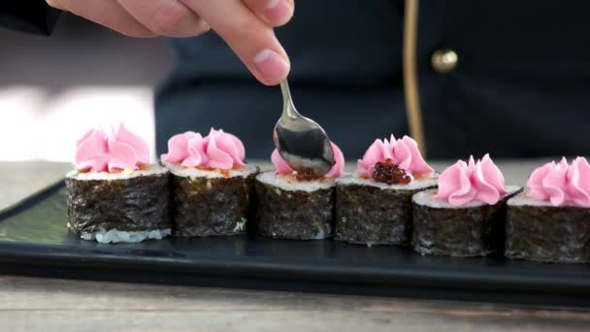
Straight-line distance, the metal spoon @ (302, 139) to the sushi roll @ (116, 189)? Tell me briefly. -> Somewhere around 0.081 m.
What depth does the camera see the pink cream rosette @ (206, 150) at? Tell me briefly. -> Maybe 0.568 m.
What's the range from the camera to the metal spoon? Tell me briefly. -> 0.548 m.
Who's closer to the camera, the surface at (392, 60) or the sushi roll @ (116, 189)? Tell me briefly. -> That's the sushi roll @ (116, 189).
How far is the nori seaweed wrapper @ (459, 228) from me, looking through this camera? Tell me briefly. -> Approximately 0.516 m.
